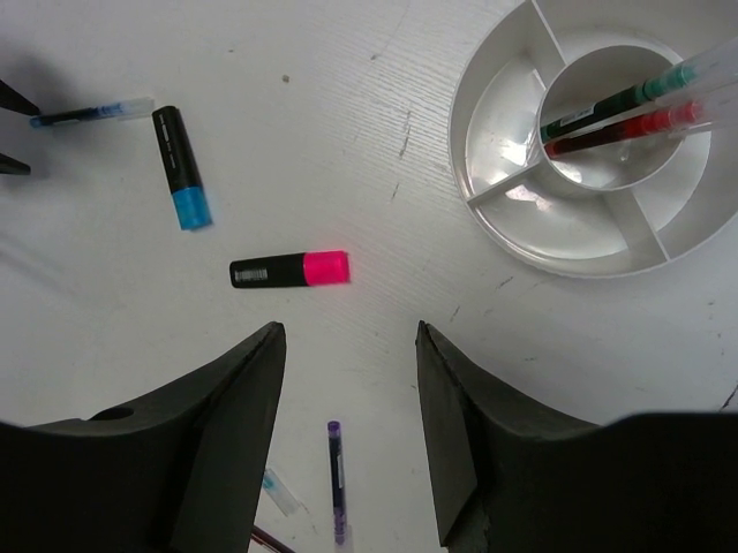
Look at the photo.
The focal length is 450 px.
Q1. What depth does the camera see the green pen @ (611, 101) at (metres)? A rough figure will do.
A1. Maybe 0.21 metres.

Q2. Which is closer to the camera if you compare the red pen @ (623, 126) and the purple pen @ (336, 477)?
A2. The red pen, I think.

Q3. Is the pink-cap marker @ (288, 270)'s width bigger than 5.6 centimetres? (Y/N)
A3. N

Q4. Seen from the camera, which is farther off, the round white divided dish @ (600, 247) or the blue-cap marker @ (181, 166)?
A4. The blue-cap marker is farther.

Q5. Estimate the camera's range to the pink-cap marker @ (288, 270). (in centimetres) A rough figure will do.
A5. It's 37 centimetres away.

